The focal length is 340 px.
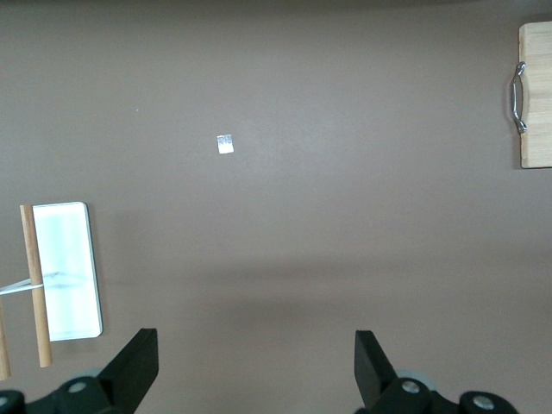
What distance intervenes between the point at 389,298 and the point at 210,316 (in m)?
0.317

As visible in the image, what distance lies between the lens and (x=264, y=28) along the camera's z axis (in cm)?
56.1

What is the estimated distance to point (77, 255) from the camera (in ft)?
1.919

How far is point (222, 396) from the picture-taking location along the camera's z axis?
1.969ft

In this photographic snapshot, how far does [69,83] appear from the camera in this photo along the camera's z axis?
57.0 centimetres

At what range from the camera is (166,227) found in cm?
58.3

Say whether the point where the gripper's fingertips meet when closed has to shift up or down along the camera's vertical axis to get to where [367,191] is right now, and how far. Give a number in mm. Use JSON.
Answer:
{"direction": "up", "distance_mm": 95}

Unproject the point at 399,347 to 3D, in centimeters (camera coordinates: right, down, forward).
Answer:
(21.6, 24.3, 59.2)

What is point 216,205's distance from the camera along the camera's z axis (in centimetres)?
58.0

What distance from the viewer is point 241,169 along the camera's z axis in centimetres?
57.6

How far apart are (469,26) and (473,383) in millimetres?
623

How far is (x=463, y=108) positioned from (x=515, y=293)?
33.8 cm

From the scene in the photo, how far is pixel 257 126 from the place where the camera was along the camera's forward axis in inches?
22.50

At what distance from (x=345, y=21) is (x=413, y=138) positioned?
229 mm

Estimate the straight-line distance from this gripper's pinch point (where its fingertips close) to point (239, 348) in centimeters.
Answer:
47.1

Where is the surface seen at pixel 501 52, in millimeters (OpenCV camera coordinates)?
(377, -269, 561)

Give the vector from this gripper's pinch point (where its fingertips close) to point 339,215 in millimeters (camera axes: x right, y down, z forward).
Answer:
(115, -54, 415)

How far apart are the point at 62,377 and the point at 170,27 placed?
64.8cm

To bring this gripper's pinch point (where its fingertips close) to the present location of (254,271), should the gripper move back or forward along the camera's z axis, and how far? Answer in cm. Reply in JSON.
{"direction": "forward", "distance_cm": 42.2}

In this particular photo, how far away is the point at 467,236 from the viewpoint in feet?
1.903

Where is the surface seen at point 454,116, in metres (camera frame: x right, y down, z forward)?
(0.302, -0.161, 0.568)

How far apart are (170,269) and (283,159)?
0.904ft
